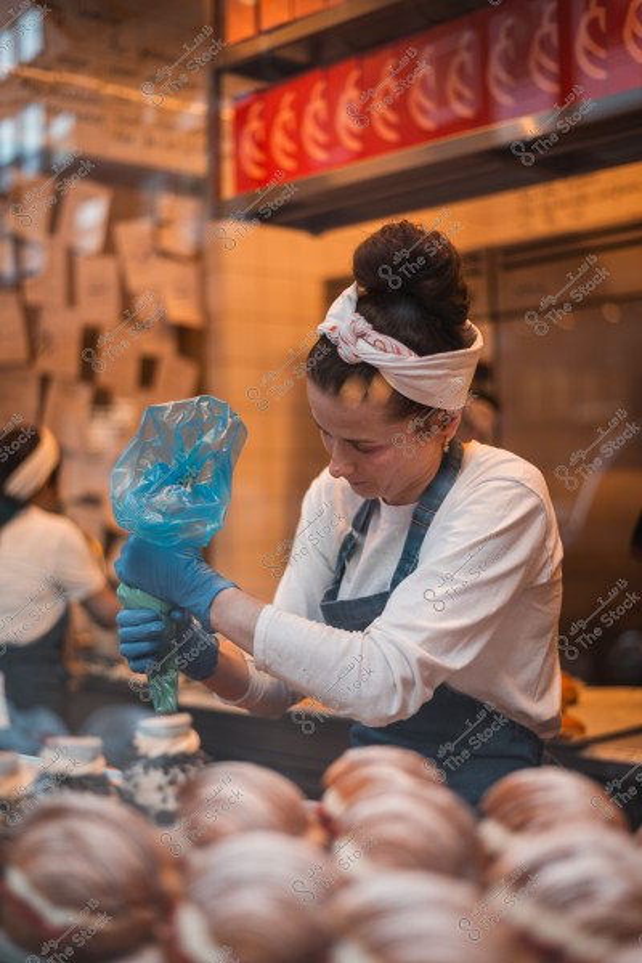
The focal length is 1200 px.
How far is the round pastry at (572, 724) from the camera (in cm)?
277.5
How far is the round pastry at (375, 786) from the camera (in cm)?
113.7
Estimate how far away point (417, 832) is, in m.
1.011
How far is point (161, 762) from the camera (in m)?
1.703
